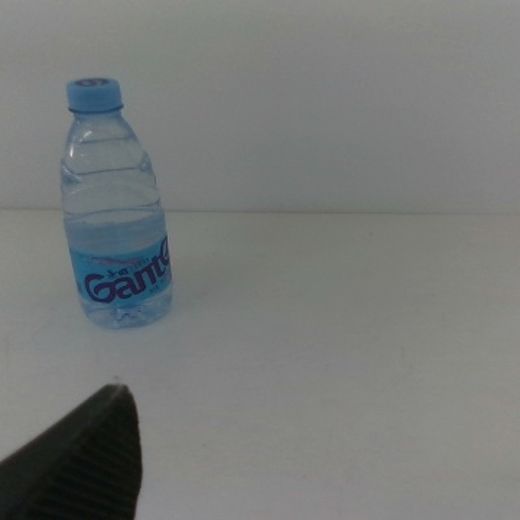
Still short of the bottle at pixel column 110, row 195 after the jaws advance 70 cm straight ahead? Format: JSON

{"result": false}

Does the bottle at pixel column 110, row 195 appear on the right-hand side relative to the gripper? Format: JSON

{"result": false}

